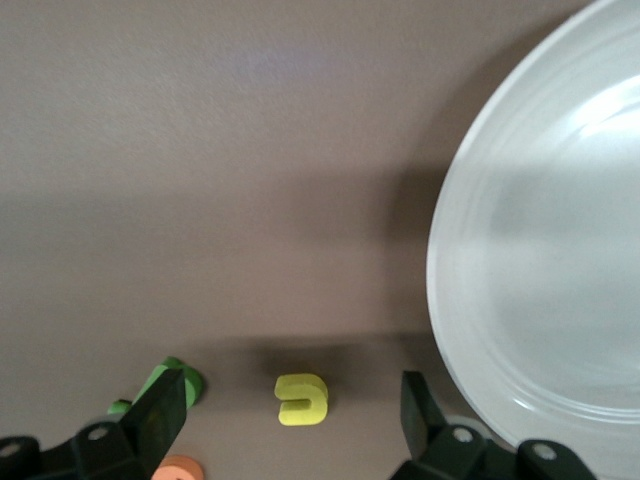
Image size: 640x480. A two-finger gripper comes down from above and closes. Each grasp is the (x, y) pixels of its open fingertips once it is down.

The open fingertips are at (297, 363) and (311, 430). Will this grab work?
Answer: Yes

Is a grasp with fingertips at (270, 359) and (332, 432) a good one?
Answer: Yes

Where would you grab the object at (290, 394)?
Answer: [[257, 397], [349, 397]]

